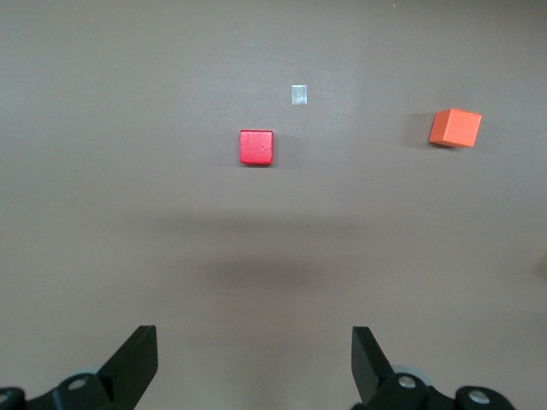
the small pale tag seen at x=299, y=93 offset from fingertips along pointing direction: 37.8 centimeters
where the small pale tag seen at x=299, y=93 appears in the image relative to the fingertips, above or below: Above
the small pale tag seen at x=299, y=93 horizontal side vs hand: Right
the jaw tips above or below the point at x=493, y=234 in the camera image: Below
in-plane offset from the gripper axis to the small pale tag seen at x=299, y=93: 4.6 centimeters right; 21.2 centimeters up
